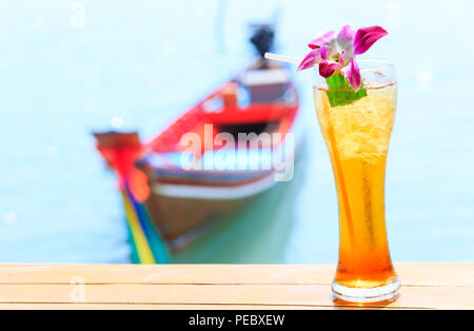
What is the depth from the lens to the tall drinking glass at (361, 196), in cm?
135.2
